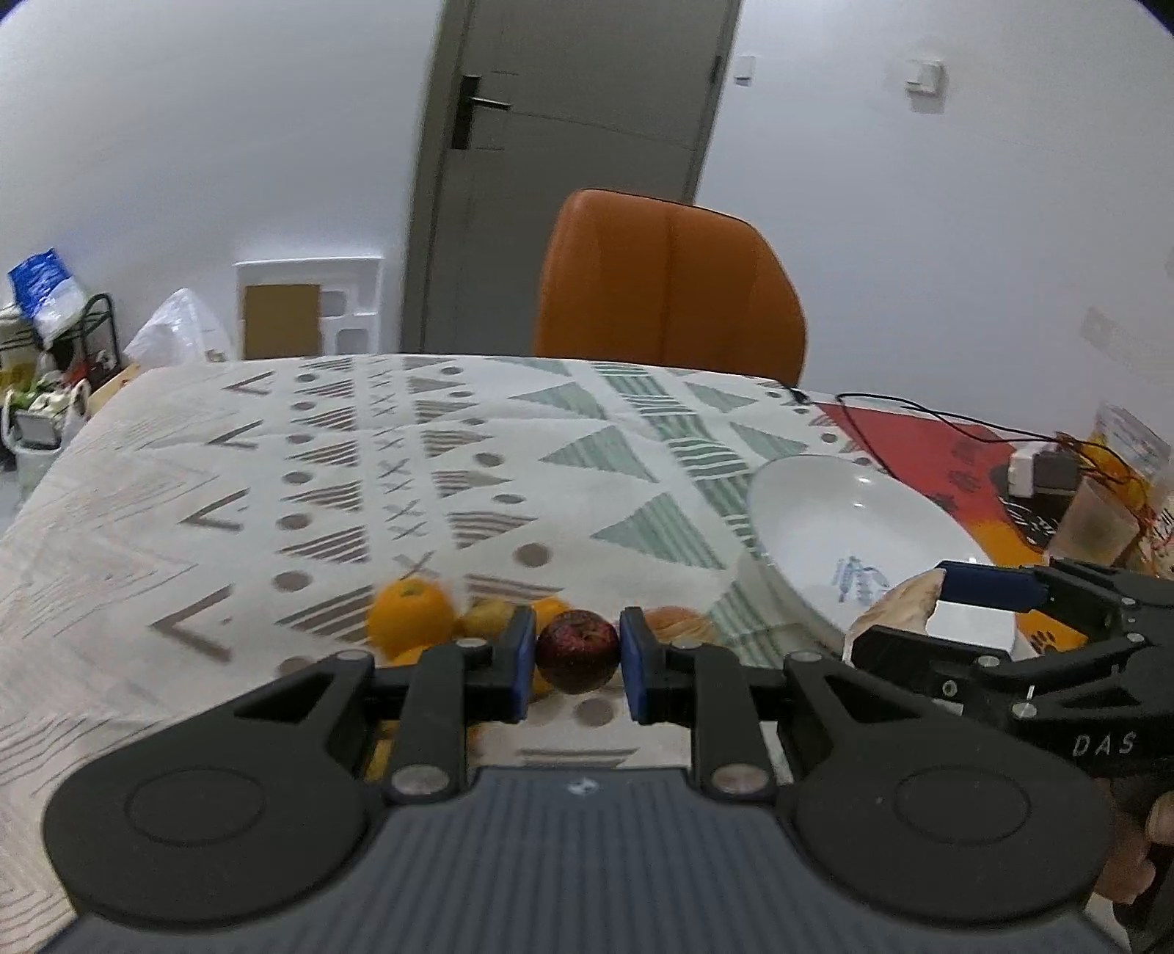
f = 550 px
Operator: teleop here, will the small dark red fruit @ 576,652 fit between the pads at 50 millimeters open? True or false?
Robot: true
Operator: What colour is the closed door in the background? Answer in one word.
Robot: Grey
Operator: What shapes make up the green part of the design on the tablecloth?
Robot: The green part of the design has striped triangles beside a band of striped shapes.
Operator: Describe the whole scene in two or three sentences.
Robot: A black gripper holds a small, round, dark red item above a table covered with a patterned cloth, with oranges and other food items nearby. A white dish sits on the right of the table, next to a second gripper that holds a pale piece of something. Behind the table are an orange chair, a closed grey door and white walls.
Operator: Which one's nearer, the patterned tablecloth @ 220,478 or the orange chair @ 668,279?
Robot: the patterned tablecloth
